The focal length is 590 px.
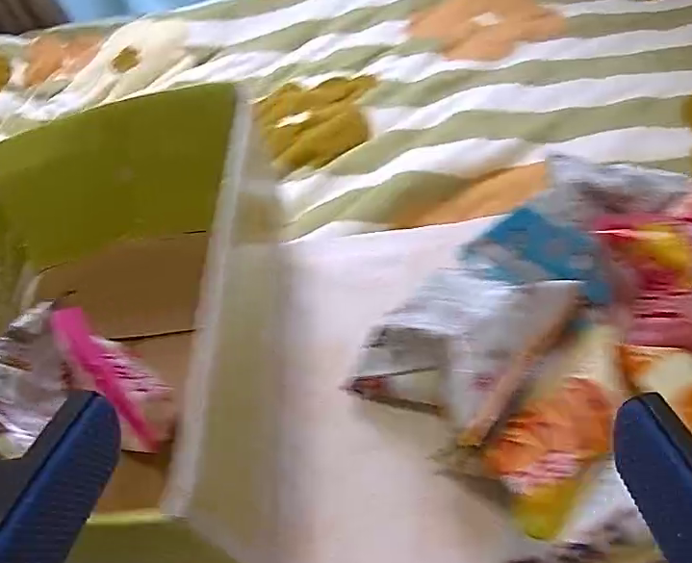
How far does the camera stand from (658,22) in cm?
87.9

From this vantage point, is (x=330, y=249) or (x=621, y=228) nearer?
(x=621, y=228)

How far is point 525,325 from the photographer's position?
0.290 m

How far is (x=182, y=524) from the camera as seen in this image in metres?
0.202

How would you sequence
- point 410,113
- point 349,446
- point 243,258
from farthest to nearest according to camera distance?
point 410,113, point 349,446, point 243,258

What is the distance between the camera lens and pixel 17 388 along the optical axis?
32.0 cm

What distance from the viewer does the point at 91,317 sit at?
43.5cm

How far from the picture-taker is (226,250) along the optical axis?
280 mm

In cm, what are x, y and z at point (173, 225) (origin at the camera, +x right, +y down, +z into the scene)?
(-14.0, -4.4, 46.6)

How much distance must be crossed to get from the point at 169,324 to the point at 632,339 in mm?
314

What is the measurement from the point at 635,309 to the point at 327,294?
8.21 inches

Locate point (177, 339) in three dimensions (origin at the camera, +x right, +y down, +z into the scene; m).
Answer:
(-0.121, 0.043, 0.413)

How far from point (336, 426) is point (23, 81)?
44.49 inches

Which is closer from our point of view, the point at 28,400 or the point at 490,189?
the point at 28,400

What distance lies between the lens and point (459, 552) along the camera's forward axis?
0.287 m

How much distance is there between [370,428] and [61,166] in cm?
30.9

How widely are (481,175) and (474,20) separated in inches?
16.31

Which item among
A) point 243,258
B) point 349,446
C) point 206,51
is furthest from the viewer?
point 206,51

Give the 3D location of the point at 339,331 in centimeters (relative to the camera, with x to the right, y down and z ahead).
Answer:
(-0.5, 3.4, 39.7)

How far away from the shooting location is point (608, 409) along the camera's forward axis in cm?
24.7

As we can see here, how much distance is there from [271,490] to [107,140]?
0.284m

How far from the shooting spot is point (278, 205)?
409 mm

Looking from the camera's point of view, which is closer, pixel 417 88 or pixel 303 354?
pixel 303 354
